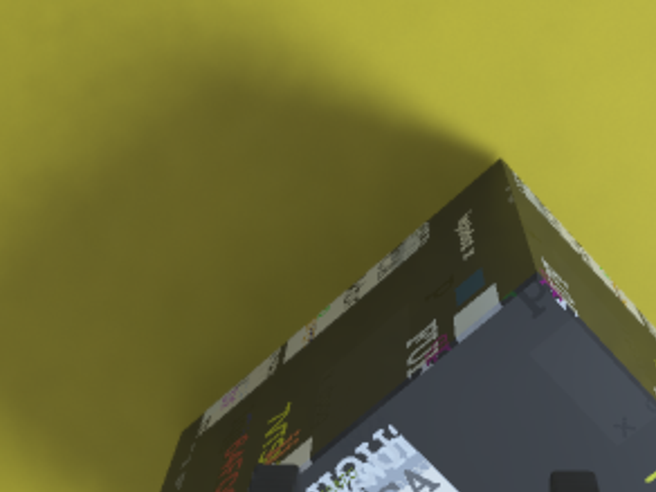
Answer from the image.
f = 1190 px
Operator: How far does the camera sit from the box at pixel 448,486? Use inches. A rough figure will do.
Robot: Close to 8 inches.
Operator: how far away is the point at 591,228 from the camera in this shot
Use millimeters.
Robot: About 271 millimeters from the camera.
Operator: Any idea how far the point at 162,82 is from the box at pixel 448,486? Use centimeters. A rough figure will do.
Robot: Around 11 centimeters.
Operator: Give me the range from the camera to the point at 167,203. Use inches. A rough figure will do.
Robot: Roughly 11 inches.
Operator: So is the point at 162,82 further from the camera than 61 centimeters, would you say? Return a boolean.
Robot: False
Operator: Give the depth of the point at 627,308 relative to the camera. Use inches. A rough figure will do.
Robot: 10 inches or so.
